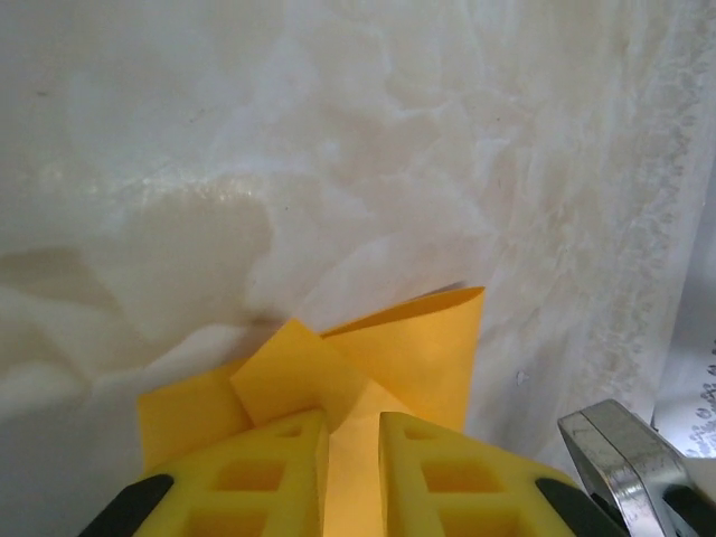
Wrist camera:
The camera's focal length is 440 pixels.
How far does the camera sit from the surface at <627, 278>? Roughly is fine.
Answer: 29 cm.
Depth of the surface at <643, 166> from the viewer? Roughly is fine.
Answer: 26 cm from the camera.
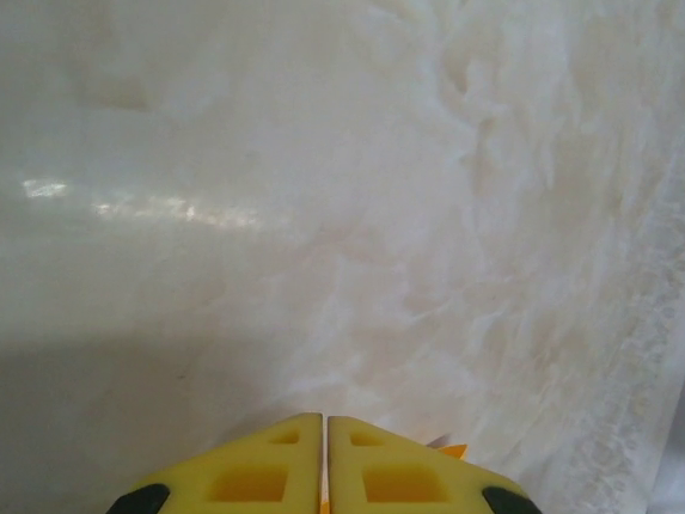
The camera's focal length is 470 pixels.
How far does the camera sit from the surface at <381, 69>? Roughly is fine.
Answer: 10 cm.
Depth of the surface at <499, 12> from the viewer? Roughly is fine.
Answer: 13 cm from the camera.
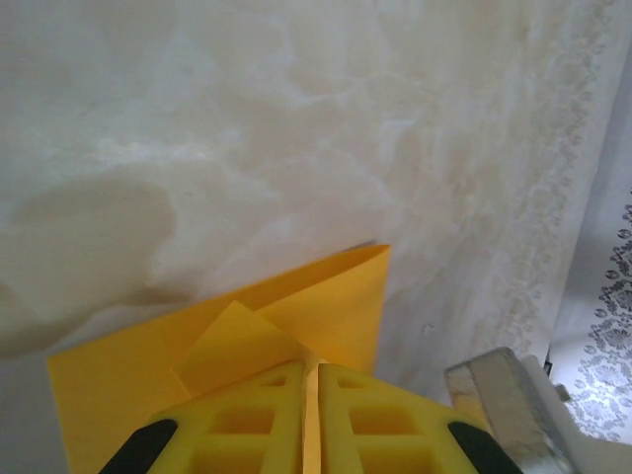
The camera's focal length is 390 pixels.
How far does the camera sit from the surface at <513, 394>? Roughly is fine.
Answer: 11 cm.
Depth of the surface at <339, 231> from the viewer? Roughly is fine.
Answer: 12 cm from the camera.
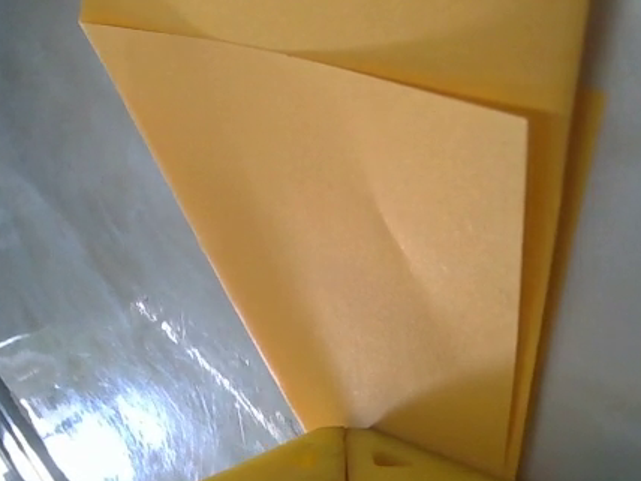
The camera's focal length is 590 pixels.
How far does the camera sit from the surface at <3, 277>? Roughly is fine.
Answer: 22 cm.
Depth of the surface at <264, 367> from the viewer? Roughly is fine.
Answer: 11 cm from the camera.
